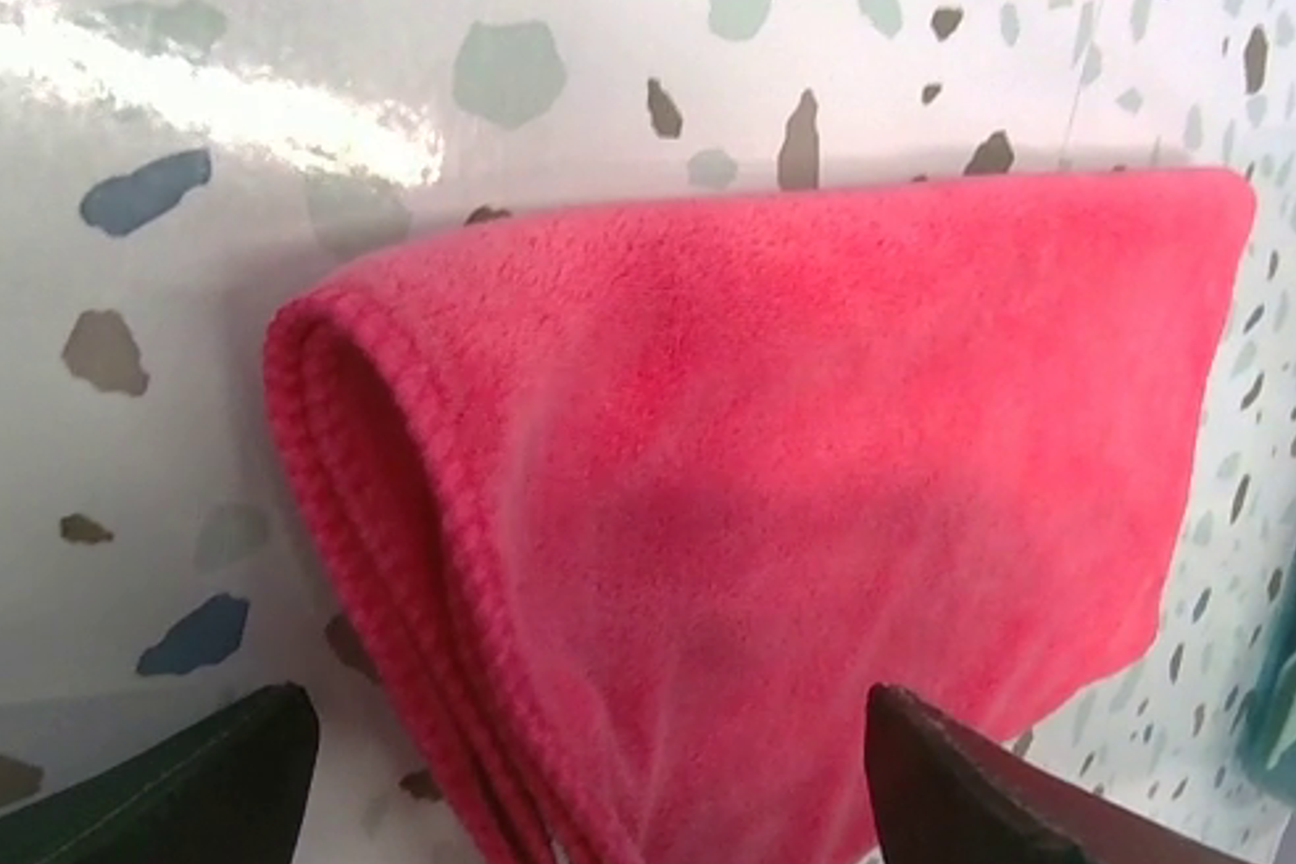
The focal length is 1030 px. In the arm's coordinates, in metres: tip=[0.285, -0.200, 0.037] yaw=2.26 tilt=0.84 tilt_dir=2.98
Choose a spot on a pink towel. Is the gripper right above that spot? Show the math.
Pink towel: at (659, 478)
Going straight down, the gripper lands at: (570, 700)
Error right in the image ≈ 0.027 m
Error up in the image ≈ 0.026 m
Image right, in the arm's axes = (cos(yaw), sin(yaw)) = (cos(2.26), sin(2.26)) = (-0.636, 0.772)
Image up, in the arm's axes = (-sin(yaw), cos(yaw)) = (-0.772, -0.636)
Move = error right × image right + error up × image up = 0.027 × (-0.636, 0.772) + 0.026 × (-0.772, -0.636) = (-0.037, 0.004) m
New position = tip + move = (0.285, -0.200) + (-0.037, 0.004) = (0.248, -0.196) m
Distance to move = √((-0.037)² + 0.004²) = 0.037 m
Lined up (within 0.02 m)? 0.037 ≥ 0.02, so no
